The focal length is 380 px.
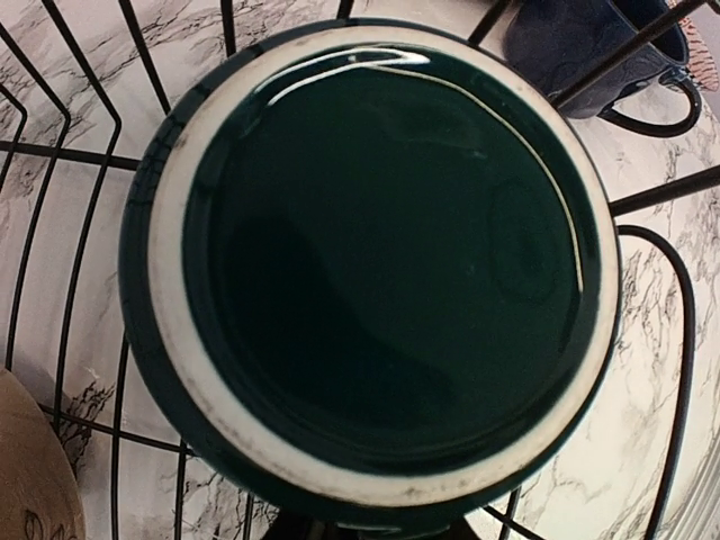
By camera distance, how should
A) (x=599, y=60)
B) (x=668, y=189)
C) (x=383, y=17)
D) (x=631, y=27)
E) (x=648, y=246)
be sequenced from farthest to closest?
(x=648, y=246), (x=383, y=17), (x=599, y=60), (x=631, y=27), (x=668, y=189)

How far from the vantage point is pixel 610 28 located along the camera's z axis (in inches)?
5.04

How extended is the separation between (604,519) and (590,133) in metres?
0.256

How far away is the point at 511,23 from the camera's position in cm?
19.5

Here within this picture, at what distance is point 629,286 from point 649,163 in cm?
10.8

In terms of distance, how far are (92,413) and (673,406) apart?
35.4cm

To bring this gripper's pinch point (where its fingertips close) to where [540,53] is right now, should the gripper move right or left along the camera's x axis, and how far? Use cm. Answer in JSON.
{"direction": "right", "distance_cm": 9.6}

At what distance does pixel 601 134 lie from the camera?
8.41 inches

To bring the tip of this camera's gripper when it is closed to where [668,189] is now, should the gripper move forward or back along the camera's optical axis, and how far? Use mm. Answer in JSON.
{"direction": "back", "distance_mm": 20}

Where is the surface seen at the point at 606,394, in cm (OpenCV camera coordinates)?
(14.3, 6.9, 18.8)

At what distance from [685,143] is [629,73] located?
0.629 ft

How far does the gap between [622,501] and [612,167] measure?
0.745 ft

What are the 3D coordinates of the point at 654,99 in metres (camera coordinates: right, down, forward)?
(0.255, -0.158, 0.246)

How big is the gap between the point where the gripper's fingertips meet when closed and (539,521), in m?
0.148

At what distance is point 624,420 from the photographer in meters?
0.191

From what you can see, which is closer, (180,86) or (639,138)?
(180,86)

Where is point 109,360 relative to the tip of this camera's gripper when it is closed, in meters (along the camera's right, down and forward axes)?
(-0.107, -0.019, 0.037)

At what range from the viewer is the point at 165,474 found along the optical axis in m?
0.129

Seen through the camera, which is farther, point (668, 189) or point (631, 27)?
point (631, 27)

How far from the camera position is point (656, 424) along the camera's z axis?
0.200 metres

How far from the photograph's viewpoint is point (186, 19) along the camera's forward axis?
0.153 meters

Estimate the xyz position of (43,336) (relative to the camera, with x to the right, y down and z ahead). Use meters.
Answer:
(-0.141, 0.026, 0.122)

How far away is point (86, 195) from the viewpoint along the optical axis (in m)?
0.134

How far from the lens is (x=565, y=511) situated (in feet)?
0.569

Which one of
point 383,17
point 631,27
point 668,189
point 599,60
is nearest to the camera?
point 668,189

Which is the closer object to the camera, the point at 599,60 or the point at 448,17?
the point at 599,60

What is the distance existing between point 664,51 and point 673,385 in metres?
0.225
